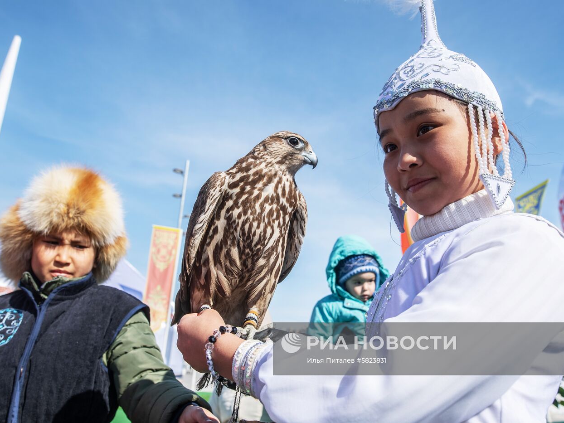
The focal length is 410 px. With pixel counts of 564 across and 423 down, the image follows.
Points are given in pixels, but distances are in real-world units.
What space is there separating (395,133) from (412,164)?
5.1 inches

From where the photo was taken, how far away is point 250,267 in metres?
2.02

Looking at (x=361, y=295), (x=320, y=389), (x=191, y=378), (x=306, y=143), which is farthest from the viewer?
(x=191, y=378)

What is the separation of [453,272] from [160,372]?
1.68 m

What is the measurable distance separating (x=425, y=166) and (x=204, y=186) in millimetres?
1365

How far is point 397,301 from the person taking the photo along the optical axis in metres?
1.15

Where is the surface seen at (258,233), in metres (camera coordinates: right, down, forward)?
(-0.12, 0.11, 2.02)

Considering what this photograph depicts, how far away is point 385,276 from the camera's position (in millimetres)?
5117

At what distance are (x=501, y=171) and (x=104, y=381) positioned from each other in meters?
2.14

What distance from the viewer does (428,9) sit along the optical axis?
72.2 inches

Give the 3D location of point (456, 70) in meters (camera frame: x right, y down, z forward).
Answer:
(0.59, -0.47, 1.37)

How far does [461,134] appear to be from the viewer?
1.25m

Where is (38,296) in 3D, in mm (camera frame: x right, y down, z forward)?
(-1486, 521, 2441)

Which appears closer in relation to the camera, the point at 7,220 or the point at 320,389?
the point at 320,389

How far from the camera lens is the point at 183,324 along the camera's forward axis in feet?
4.37

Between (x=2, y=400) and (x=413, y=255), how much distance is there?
85.7 inches

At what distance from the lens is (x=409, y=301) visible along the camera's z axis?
112 centimetres

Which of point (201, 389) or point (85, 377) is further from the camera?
point (85, 377)

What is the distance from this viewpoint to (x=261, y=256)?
204cm

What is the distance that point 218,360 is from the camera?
110 centimetres

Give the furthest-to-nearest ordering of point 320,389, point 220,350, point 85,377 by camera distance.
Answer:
point 85,377 > point 220,350 > point 320,389

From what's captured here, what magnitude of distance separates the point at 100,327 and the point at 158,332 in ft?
28.5
